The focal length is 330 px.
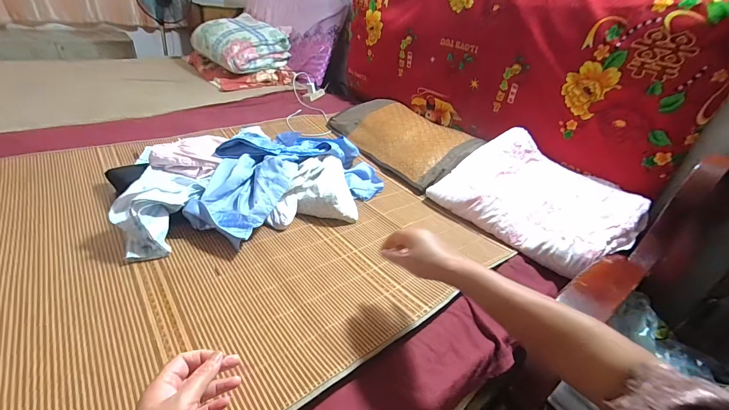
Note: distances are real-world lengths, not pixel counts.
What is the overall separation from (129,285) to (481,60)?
1.144 meters

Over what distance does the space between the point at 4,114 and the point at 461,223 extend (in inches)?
65.58

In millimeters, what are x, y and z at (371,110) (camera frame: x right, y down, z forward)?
(30, -388, 1352)

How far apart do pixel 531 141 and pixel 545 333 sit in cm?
77.2

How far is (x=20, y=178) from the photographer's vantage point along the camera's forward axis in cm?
81.5

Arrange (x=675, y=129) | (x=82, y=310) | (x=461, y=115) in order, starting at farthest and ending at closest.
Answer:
(x=461, y=115) > (x=675, y=129) > (x=82, y=310)

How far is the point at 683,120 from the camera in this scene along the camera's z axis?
78.9 cm

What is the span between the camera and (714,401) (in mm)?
255

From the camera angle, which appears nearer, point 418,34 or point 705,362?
point 705,362

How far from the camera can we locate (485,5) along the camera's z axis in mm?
1048

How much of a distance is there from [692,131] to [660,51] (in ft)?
0.684

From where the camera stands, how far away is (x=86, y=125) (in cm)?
123.1

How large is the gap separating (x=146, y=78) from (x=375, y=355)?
1.869 m

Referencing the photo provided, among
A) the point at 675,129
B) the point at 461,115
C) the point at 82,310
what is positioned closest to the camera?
the point at 82,310

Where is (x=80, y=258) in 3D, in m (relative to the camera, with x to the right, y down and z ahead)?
(-0.544, 0.102, 0.631)

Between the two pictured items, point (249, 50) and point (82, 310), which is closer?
point (82, 310)

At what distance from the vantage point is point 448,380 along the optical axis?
20.02 inches

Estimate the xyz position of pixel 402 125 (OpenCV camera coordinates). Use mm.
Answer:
(138, -292, 1202)

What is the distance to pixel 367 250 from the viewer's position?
2.438ft

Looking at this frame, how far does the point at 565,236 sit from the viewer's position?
0.726m

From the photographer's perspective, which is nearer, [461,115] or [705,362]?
[705,362]

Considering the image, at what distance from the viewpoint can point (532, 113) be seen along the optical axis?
1.014 m

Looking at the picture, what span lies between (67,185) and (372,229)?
0.768 metres
